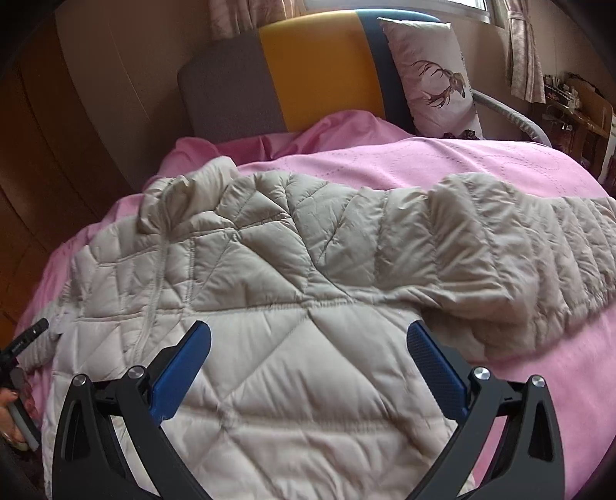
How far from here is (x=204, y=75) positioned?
2.088ft

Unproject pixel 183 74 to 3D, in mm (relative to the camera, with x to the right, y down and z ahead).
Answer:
(-497, -729, 630)

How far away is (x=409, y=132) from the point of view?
2.325ft

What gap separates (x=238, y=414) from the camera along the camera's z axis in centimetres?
10.7

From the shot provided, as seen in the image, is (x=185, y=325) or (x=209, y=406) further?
(x=185, y=325)

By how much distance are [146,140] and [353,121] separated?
1.148 meters

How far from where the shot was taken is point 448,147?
0.264m

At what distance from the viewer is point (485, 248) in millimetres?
125

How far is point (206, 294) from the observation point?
172 mm

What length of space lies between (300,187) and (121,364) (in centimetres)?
23.8

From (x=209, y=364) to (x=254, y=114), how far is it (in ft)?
2.783

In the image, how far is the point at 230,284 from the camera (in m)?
0.173

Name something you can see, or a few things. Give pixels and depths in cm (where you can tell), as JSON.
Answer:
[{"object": "cluttered shelf", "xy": [577, 100]}, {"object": "deer-print pillow", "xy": [431, 77], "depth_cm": 52.2}, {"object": "jacket", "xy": [292, 269], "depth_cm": 16.7}]

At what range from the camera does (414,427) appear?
0.278ft

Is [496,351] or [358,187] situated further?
[358,187]

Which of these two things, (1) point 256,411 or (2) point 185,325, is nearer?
(1) point 256,411

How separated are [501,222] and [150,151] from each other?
1.523 m

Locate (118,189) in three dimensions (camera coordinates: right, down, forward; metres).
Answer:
(-1.193, -0.425, 1.089)
